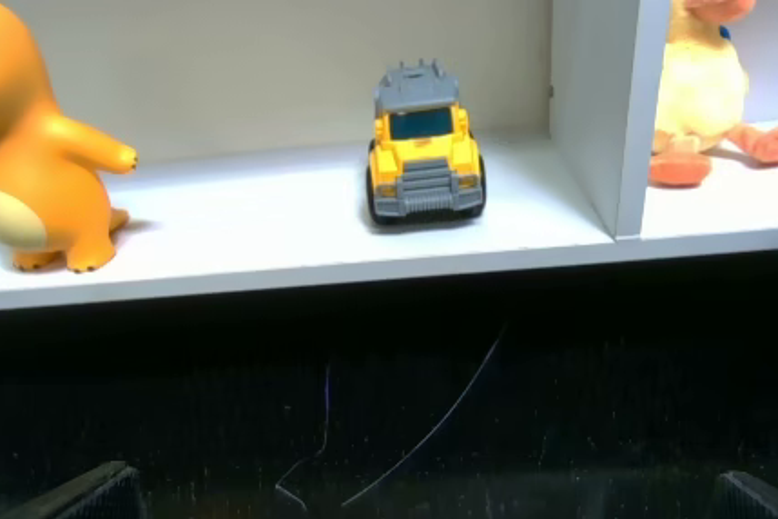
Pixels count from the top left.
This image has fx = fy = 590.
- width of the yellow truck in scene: 5.3 cm
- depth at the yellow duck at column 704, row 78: 33.3 cm
